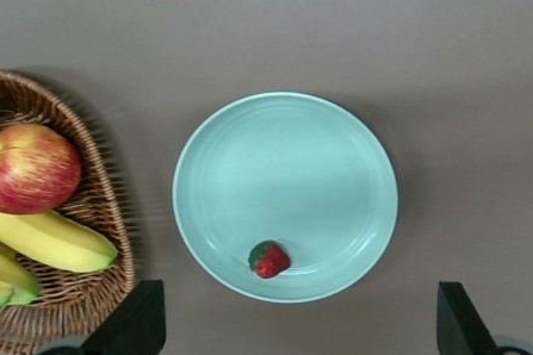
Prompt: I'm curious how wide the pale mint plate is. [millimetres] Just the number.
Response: 198

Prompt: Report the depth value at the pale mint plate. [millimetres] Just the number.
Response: 424

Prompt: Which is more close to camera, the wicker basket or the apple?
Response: apple

